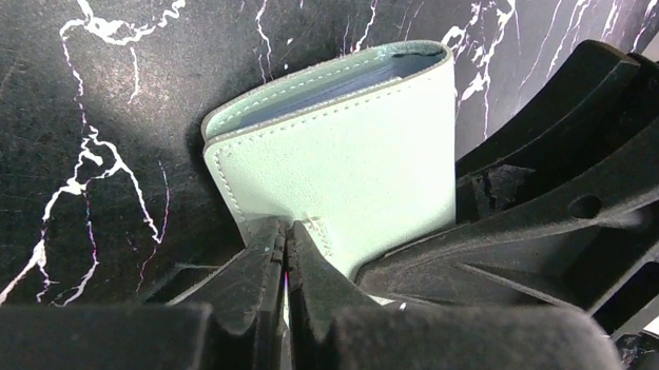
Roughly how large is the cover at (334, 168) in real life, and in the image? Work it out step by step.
Real size ≈ 7.2 cm
Endpoints: (231, 212), (454, 119)
Size in the image = √((454 - 231)² + (212 - 119)²) = 242 px
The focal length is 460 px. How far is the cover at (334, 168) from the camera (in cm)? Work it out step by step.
Distance from the camera = focal length · real size / size in the image = 460 · 7.2 / 242 = 13.7 cm
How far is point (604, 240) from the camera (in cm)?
15.2
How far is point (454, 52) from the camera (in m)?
0.197
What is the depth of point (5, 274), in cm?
10.8
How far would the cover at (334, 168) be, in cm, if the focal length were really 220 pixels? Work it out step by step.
Distance from the camera = focal length · real size / size in the image = 220 · 7.2 / 242 = 6.5 cm
